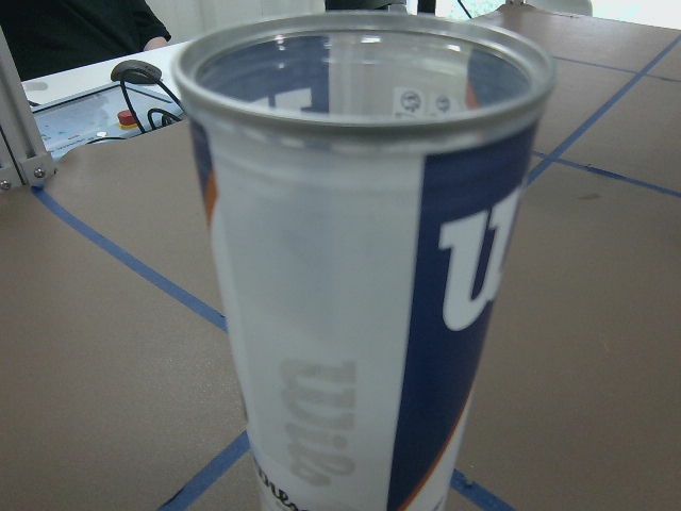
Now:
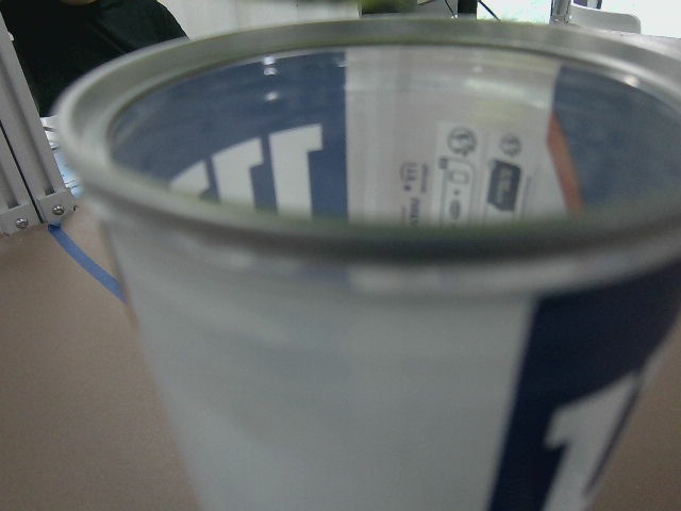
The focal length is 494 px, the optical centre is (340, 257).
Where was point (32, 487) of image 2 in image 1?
[46, 403]
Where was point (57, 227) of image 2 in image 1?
[40, 188]
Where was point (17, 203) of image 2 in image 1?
[1, 166]
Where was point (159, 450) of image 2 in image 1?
[157, 372]
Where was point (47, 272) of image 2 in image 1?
[35, 228]
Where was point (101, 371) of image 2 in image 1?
[98, 311]
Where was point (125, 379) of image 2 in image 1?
[120, 318]
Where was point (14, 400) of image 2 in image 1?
[20, 337]
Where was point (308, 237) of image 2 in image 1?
moved
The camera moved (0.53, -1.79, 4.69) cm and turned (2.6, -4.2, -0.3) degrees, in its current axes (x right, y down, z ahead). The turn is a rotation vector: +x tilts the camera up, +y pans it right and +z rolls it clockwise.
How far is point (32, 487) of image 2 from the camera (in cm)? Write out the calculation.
Same point in image 1: (46, 403)
Lens distortion: small
Corrected for the turn = (46, 403) rotated by (-2.6, 4.2, 0.3) degrees = (89, 420)
Disparity in y = 420 − 487 = -67 px
Pixels from centre = 420 − 257 = 163 px
Depth = (focal length × move down − pixels from centre × move ahead) ÷ disparity = (494 × (-1.79) − 163 × 4.69) ÷ (-67) = (-884.26 − 764.47) ÷ (-67) = -1648.73 ÷ (-67) = 24.6 cm
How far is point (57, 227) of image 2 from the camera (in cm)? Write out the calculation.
Same point in image 1: (40, 188)
Lens distortion: small
Corrected for the turn = (40, 188) rotated by (-2.6, 4.2, 0.3) degrees = (89, 212)
Disparity in x = 89 − 57 = 32 px
Pixels from centre = 89 − 340 = -251 px
Depth = (focal length × move right − pixels from centre × move ahead) ÷ disparity = (494 × 0.53 − (-251) × 4.69) ÷ 32 = (261.82 − (-1177.19)) ÷ 32 = 1439.01 ÷ 32 = 45.0 cm
